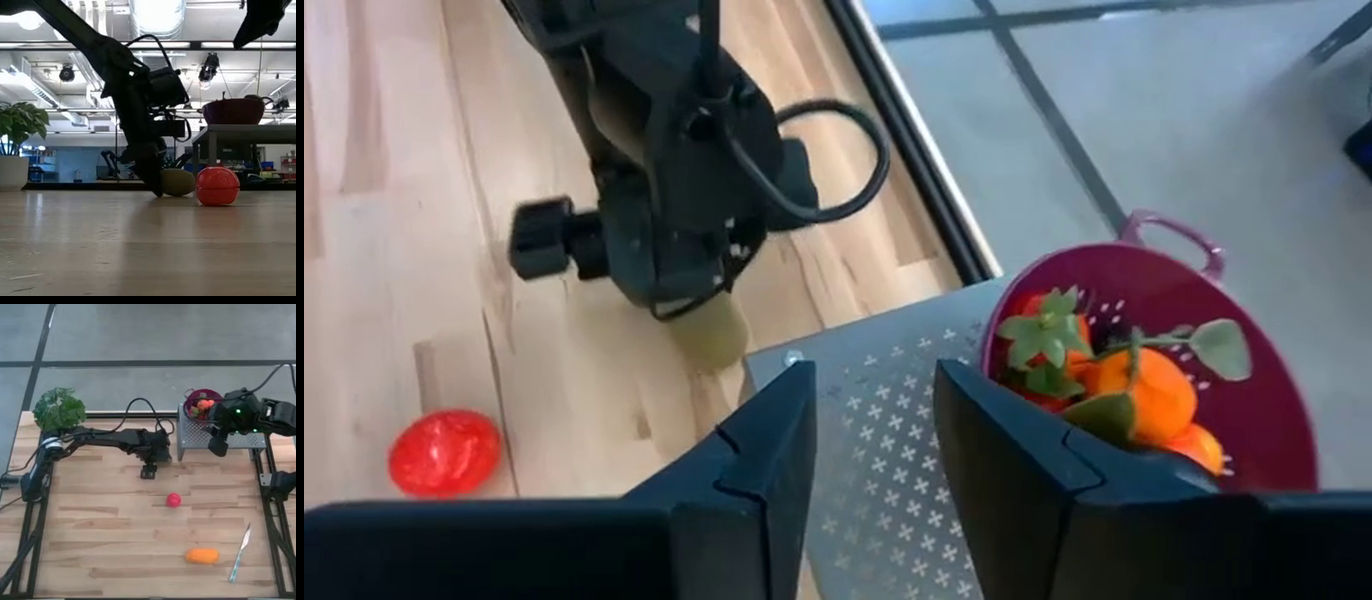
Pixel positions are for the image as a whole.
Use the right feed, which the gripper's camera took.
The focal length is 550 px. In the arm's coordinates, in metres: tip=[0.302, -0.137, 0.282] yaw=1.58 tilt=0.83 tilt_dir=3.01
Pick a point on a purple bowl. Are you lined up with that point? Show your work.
Purple bowl: pixel (1289, 416)
Where the gripper would land if lowered vertically: (782, 513)
Offset right in the image ≈ 0.204 m
Offset up in the image ≈ 0.027 m
Image right, in the arm's axes = (cos(yaw), sin(yaw)) = (cos(1.58), sin(1.58)) = (-0.009, 1.000)
Image up, in the arm's axes = (-sin(yaw), cos(yaw)) = (-1.000, -0.009)
Move = offset right × image right + offset up × image up = 0.204 × (-0.009, 1.000) + 0.027 × (-1.000, -0.009) = (-0.029, 0.204) m
Target = tip + move = (0.302, -0.137) + (-0.029, 0.204) = (0.273, 0.067) m
Distance to move = √((-0.029)² + 0.204²) = 0.206 m
Lined up (within 0.02 m)? 0.206 ≥ 0.02, so no
